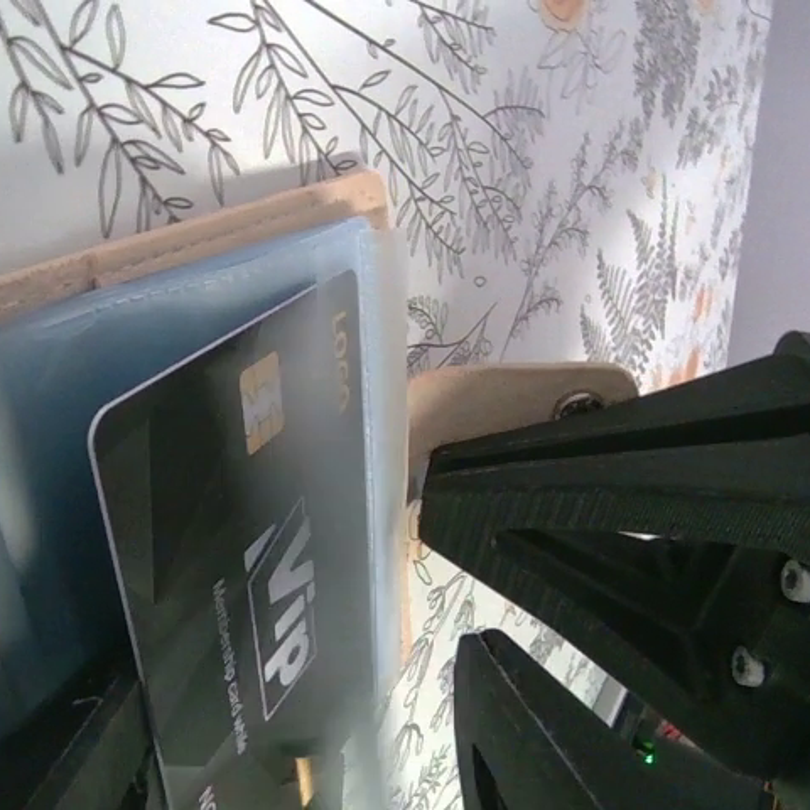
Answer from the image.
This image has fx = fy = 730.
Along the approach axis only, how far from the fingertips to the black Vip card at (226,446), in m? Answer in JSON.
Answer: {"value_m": 0.007}
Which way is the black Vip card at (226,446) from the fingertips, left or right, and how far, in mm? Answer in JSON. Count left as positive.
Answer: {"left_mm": 11}
